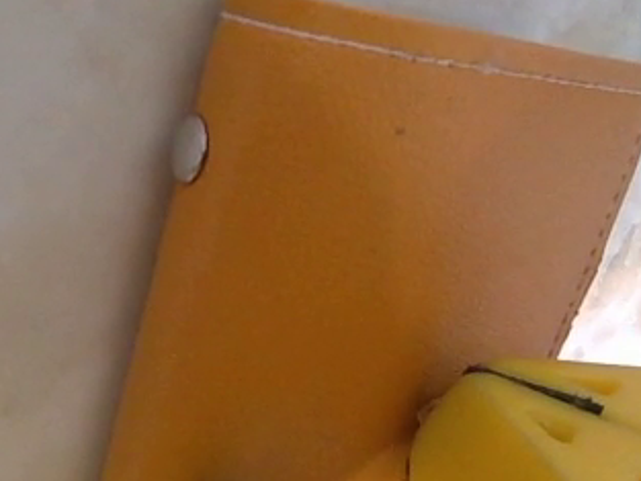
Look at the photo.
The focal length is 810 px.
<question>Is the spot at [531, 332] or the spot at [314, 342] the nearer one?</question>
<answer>spot at [314, 342]</answer>
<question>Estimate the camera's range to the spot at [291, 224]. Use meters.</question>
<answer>0.080</answer>
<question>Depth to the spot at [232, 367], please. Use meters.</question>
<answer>0.083</answer>
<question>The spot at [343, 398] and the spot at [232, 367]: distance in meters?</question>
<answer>0.018</answer>
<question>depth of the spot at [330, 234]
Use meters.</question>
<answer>0.084</answer>
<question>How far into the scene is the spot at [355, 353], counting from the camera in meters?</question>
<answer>0.094</answer>
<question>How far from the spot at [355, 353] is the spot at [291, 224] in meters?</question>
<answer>0.021</answer>
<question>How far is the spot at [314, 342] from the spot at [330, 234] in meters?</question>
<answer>0.013</answer>
